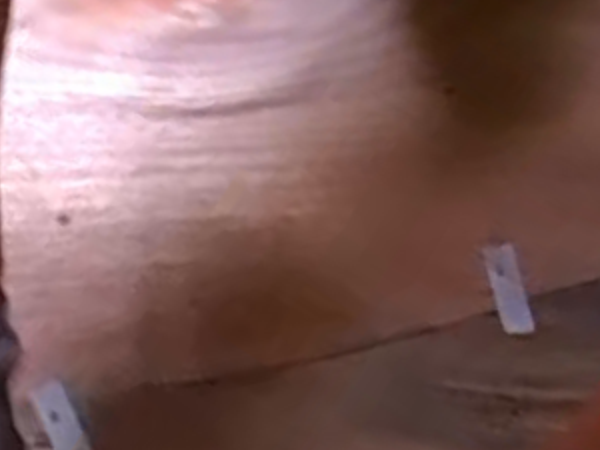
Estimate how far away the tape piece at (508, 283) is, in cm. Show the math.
Opposite edges: (496, 243), (520, 335)
Physical size ~ 4.1 cm
Apparent size = sqrt((520 - 496)**2 + (335 - 243)**2) = 95 px
Focal length ~ 1150 px
Distance from the camera = focal length * physical size / apparent size = 1150 * 4.1 / 95 = 49.6 cm
